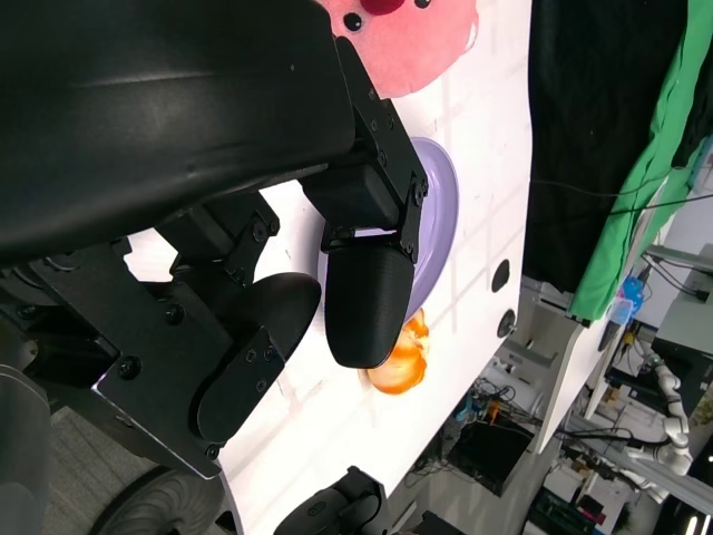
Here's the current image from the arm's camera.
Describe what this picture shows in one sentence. A black robot gripper reaches over a white table holding a purple plate, an orange-brown item and a pink plush toy, with a cluttered lab in the background.
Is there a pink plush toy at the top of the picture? Yes, a pink plush toy is partly visible at the top.
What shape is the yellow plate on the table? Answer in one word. Purple
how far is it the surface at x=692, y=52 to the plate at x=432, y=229 The distance of the surface at x=692, y=52 from the plate at x=432, y=229 is about 0.591 meters.
